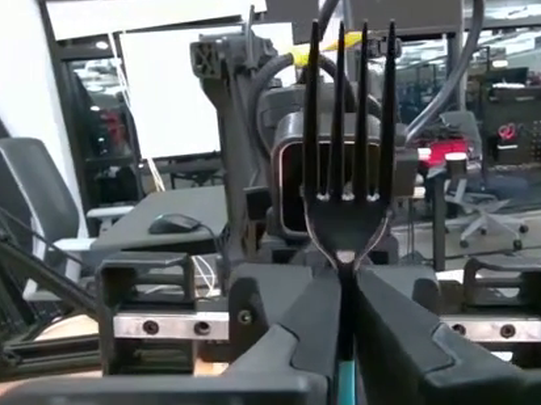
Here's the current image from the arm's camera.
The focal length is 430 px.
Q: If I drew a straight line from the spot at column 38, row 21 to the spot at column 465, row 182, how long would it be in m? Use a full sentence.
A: Going straight from the spot at column 38, row 21 to the spot at column 465, row 182 covers 3.43 m.
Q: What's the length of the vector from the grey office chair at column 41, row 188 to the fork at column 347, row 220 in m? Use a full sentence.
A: The 3D distance between the grey office chair at column 41, row 188 and the fork at column 347, row 220 comes to 2.14 m.
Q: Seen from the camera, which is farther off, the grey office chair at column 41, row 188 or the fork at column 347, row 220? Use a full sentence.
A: Between the grey office chair at column 41, row 188 and the fork at column 347, row 220, the greater distance from the camera belongs to the grey office chair.
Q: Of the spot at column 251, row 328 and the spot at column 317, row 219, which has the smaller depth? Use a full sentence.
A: Out of the spot at column 251, row 328 and the spot at column 317, row 219, closest to the camera is the spot at column 317, row 219.
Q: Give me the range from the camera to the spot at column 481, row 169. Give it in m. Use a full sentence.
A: The camera sees the spot at column 481, row 169 at a depth of 2.12 m.
